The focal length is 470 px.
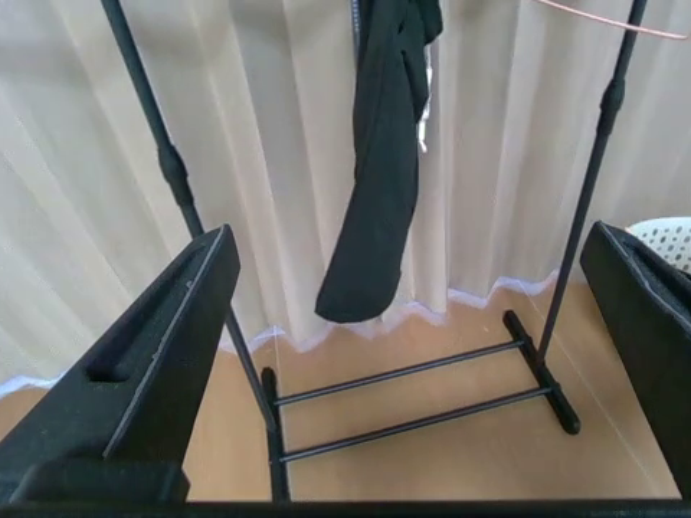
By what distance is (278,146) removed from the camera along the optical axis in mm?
1101

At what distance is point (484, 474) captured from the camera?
45.06 inches

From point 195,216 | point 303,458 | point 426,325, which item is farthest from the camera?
point 426,325

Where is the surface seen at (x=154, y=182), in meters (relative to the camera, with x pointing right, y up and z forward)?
(-0.438, 0.178, 1.108)

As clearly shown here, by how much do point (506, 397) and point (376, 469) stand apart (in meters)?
0.41

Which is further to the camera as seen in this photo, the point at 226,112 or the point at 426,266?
the point at 426,266

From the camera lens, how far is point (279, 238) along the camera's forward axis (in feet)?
4.15

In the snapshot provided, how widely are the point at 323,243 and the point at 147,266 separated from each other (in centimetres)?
46.8

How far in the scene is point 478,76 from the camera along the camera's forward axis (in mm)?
1062

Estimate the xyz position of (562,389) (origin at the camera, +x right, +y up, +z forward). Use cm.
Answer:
(61.0, -36.7, 127.3)

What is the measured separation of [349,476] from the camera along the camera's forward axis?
118.4 cm

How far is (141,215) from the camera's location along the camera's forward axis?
46.09 inches

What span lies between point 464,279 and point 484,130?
0.55 meters

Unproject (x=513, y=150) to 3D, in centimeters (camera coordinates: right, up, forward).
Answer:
(43.8, 28.5, 119.5)

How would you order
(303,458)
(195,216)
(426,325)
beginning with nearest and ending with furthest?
(195,216) < (303,458) < (426,325)

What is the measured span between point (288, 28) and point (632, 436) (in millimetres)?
1281

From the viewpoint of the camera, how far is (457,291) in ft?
5.20

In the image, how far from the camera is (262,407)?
125.3 cm

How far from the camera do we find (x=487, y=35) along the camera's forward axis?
3.271 ft

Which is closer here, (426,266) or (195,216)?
(195,216)

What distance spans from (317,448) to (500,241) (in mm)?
801

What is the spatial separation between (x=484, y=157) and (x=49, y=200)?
41.39 inches
